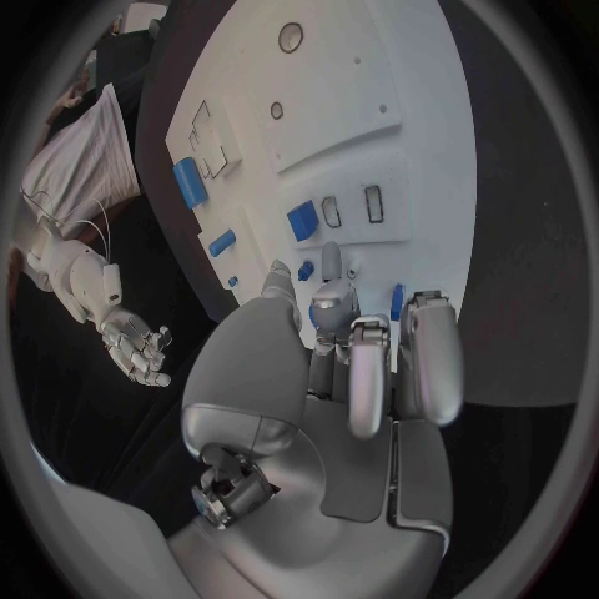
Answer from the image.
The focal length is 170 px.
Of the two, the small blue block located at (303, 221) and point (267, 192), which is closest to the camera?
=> small blue block located at (303, 221)
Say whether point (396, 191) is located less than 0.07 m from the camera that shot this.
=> no
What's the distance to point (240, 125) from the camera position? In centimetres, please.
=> 13.9
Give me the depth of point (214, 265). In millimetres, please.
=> 309
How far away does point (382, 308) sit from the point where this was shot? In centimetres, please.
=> 17.7
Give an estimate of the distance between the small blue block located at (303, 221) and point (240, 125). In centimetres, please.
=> 11.8
